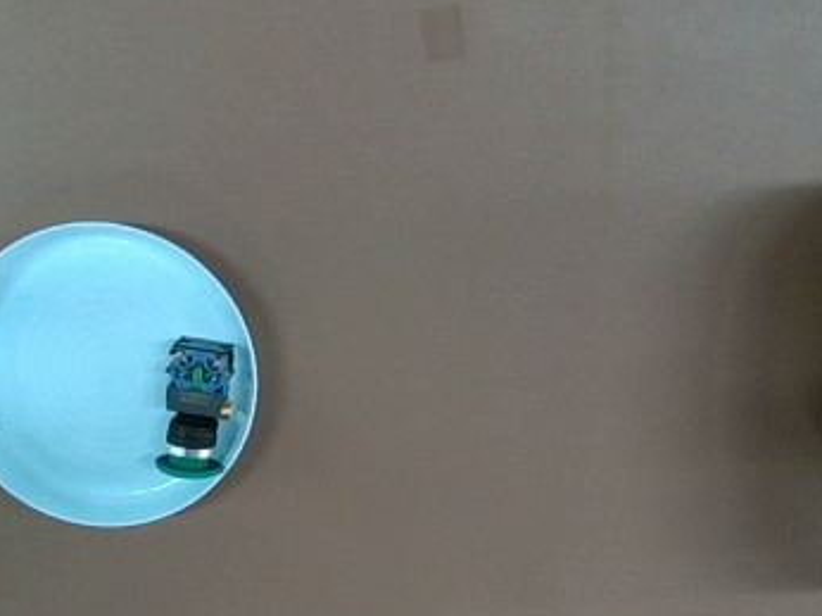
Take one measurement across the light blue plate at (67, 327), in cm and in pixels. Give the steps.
Physical size: about 18.1 cm
Edges: (99, 224), (99, 524)
Size in pixels = 524 - 224 = 300 px
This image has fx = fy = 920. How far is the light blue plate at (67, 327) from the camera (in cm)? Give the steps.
Distance = focal length * physical size / size in pixels = 920 * 18.1 / 300 = 55.5 cm
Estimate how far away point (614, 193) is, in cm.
53.7
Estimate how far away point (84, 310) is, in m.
0.549
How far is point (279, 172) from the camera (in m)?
0.537
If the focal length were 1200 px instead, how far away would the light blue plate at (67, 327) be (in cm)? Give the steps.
Distance = focal length * physical size / size in pixels = 1200 * 18.1 / 300 = 72.4 cm
